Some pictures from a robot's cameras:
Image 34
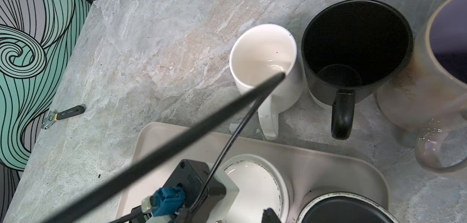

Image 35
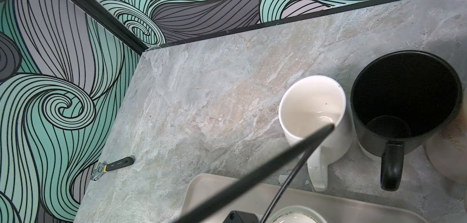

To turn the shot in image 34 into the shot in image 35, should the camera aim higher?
yes
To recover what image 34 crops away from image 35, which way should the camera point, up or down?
up
